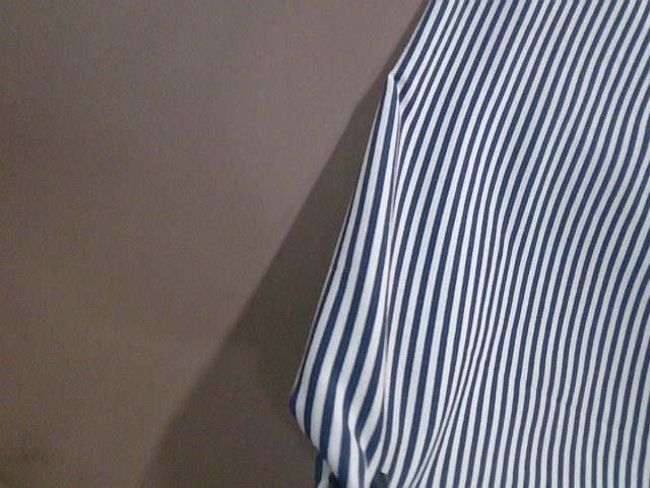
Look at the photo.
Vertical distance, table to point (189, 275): 0.000m.
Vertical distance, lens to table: 0.231m.
